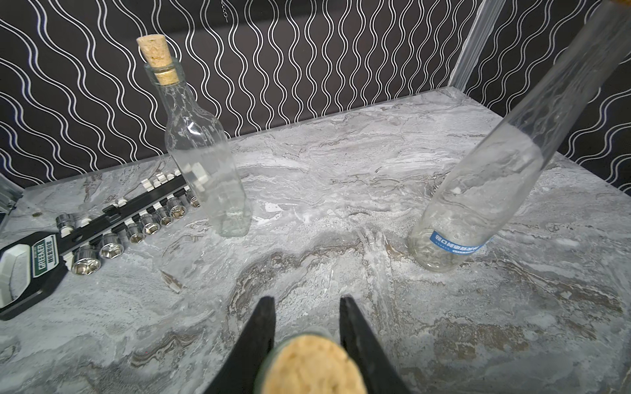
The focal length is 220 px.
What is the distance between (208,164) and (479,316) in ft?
1.320

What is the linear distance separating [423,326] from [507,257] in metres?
0.185

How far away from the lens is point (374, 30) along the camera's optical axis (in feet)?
1.785

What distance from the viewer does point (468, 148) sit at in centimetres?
51.8

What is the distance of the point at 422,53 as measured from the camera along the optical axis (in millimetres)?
632

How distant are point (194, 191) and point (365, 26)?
0.522 metres

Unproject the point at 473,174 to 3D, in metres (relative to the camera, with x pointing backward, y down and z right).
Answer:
(-0.228, -0.011, 0.168)

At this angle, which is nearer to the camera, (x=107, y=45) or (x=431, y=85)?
(x=107, y=45)

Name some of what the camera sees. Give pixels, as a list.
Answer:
- cork (314, 365)

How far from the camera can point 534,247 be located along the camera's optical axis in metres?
0.360

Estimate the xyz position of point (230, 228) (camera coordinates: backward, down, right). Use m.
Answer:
(-0.367, 0.066, -0.133)

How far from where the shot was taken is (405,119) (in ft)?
1.955

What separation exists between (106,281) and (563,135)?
566mm

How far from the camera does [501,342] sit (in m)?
0.280

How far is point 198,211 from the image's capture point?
16.31 inches

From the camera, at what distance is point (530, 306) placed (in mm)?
306

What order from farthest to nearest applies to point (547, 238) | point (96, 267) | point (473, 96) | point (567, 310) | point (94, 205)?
1. point (473, 96)
2. point (94, 205)
3. point (547, 238)
4. point (96, 267)
5. point (567, 310)
